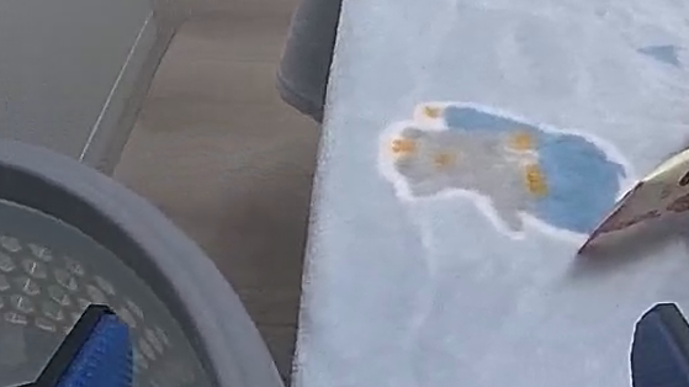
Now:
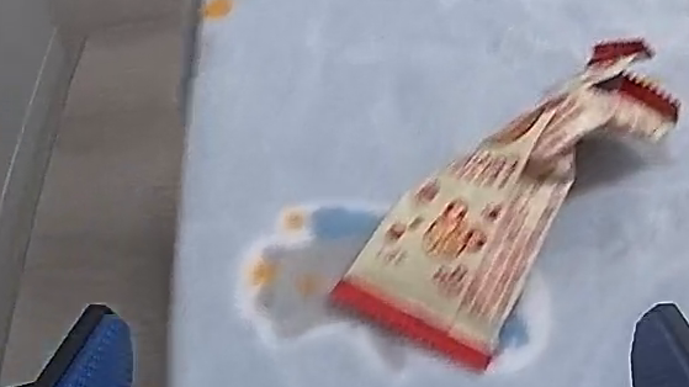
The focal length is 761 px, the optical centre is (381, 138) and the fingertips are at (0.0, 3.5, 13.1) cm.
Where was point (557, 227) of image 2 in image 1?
[647, 152]
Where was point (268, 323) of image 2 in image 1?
[405, 183]
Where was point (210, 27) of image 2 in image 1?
out of view
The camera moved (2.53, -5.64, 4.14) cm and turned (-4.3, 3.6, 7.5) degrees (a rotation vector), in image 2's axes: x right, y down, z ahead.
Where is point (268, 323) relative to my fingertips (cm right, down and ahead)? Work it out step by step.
Match in image 1: (405, 183)
Lens distortion: small
Corrected for the turn = (405, 183) rotated by (4.3, -3.6, -7.5) degrees = (359, 126)
Parallax in y = 126 − 323 = -197 px
Pixels from centre = 126 − 138 = -12 px
Depth = (focal length × move down − pixels from centre × move ahead) / parallax = (761 × (-5.64) − (-12) × 4.14) / (-197) = (-4292.04 − (-49.68)) / (-197) = -4242.36 / (-197) = 21.5 cm
Right of the camera ≈ -3.3 cm
Down from the camera ≈ 5.4 cm
Offset = (right, down, depth) − fingertips = (-3.3, 5.4, 21.5) − (0.0, 3.5, 13.1) = (-3.3, 1.9, 8.4) cm
Would the fingertips close on that exact spot? no
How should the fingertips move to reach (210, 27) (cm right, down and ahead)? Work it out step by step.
Match in image 1: out of view, so can't triangulate
Depth by eye ≈ 29.8 cm
Right of the camera ≈ -6.9 cm
Down from the camera ≈ -4.4 cm
Offset = (right, down, depth) − fingertips = (-6.9, -4.4, 29.8) − (0.0, 3.5, 13.1) = (-6.9, -7.9, 16.7) cm
Would the fingertips close on that exact spot? no
